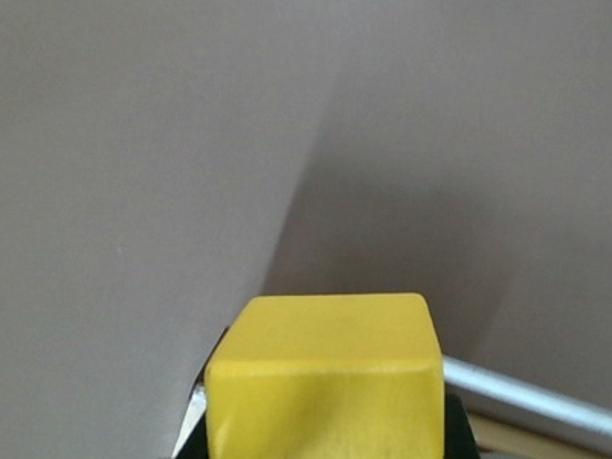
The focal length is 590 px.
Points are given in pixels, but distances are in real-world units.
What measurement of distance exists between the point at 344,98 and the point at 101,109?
0.568ft

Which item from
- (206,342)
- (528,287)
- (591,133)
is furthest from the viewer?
(206,342)

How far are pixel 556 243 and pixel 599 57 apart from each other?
13.9cm

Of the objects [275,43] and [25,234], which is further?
[25,234]

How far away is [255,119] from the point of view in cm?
42.8

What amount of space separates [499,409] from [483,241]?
132 millimetres

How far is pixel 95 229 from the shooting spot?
46.1cm

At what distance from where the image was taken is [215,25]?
413 millimetres

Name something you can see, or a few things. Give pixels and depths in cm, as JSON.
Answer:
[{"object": "handle", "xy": [554, 407], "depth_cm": 32.9}, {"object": "block", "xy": [324, 435], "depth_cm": 12.0}]

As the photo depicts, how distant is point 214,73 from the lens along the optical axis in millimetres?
422

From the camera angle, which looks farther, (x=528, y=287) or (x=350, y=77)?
(x=528, y=287)

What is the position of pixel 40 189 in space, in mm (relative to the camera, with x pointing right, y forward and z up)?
(-194, 456, 30)

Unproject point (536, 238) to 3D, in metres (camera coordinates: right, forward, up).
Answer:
(0.174, 0.431, -0.007)

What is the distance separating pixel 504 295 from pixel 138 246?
28.1 centimetres

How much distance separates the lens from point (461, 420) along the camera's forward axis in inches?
5.49

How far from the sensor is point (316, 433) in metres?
0.120

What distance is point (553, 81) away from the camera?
1.311ft

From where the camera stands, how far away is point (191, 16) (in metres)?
0.413
